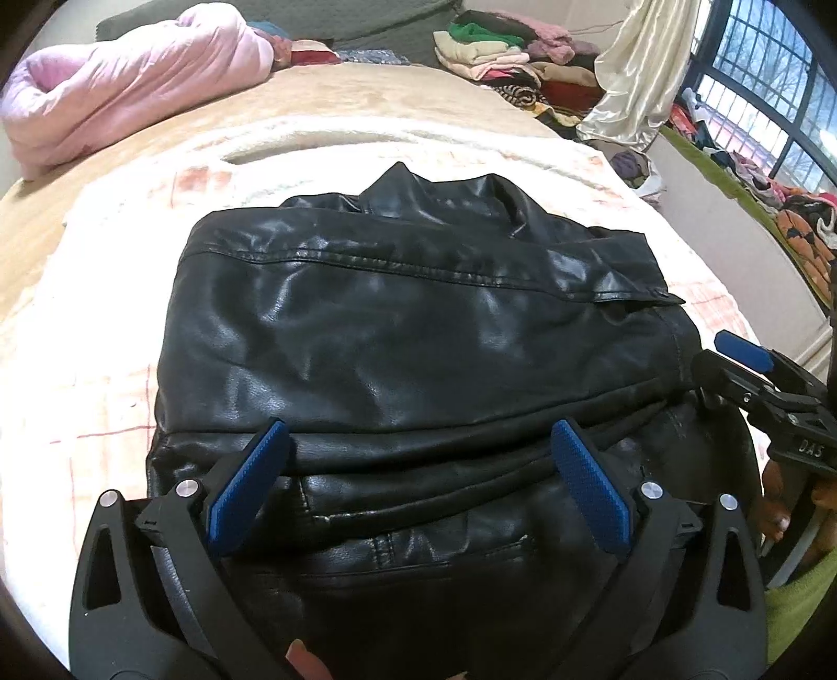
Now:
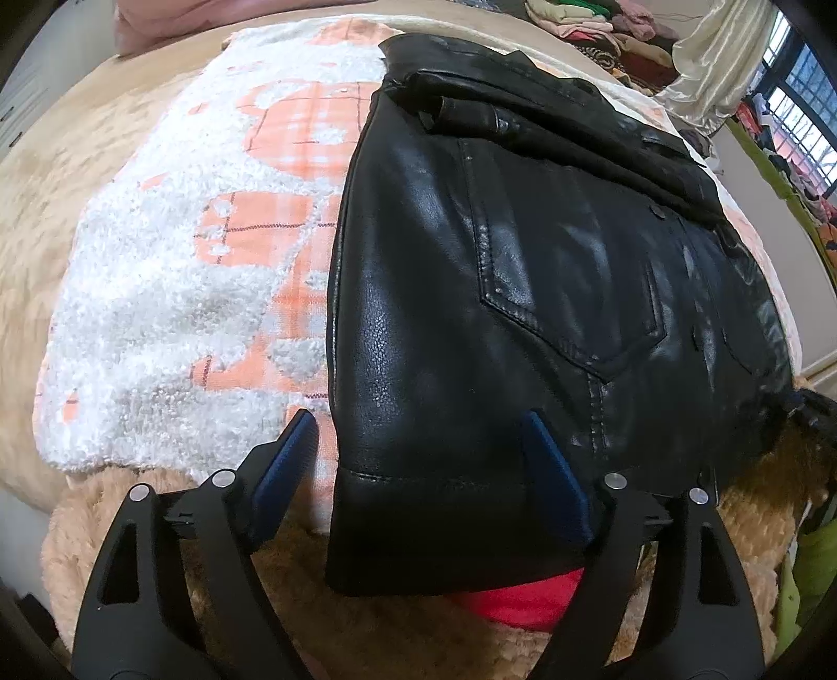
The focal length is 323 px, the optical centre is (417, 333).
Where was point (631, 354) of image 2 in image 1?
out of view
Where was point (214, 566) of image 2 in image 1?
on the gripper
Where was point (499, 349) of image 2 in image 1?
out of view
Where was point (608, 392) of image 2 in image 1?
out of view
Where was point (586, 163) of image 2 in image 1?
[489, 494]
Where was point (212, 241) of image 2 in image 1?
out of view
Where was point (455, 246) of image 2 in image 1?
out of view
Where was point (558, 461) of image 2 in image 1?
on the gripper
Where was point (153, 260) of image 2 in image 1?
out of view
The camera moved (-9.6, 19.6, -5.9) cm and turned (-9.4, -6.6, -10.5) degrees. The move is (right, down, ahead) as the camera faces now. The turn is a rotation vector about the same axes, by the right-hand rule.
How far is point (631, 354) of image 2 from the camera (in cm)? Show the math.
Same point in image 1: out of view, so can't triangulate
Depth ~ 14.0 cm
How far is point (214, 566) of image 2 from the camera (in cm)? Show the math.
Same point in image 1: it moves with the camera, so can't triangulate
Depth ~ 4.0 cm
